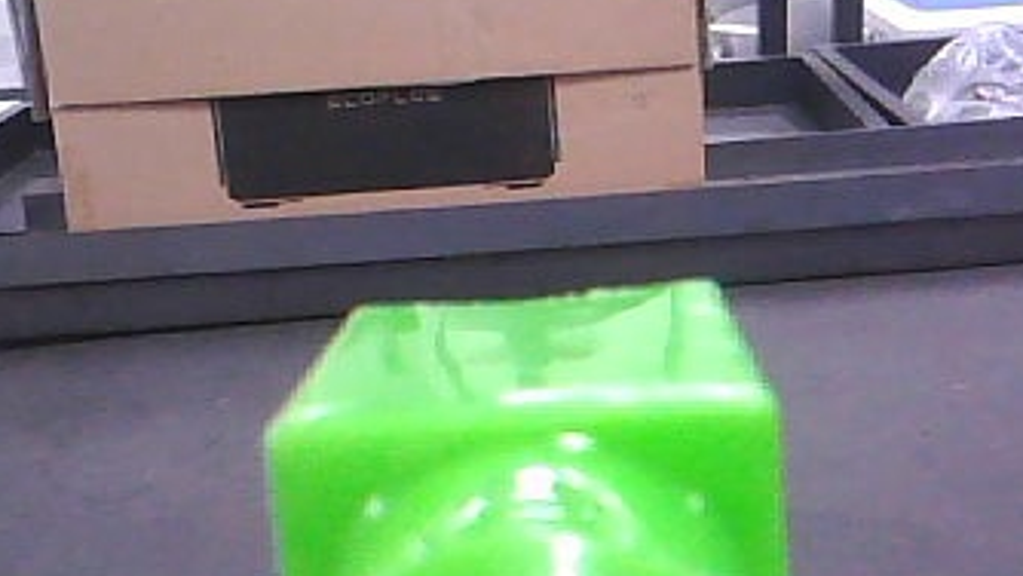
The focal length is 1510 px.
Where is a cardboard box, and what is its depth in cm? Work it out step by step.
Location: (372, 50)
Endpoints: (46, 74), (700, 30)
Size in pixels = √((700 - 46)² + (74 - 30)²) = 655 px
Physical size ≈ 43.9 cm
Distance = focal length × physical size / size in pixels = 1510 × 43.9 / 655 = 101.2 cm
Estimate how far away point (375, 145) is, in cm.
103.9
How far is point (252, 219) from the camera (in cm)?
102.3
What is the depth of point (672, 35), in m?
1.030
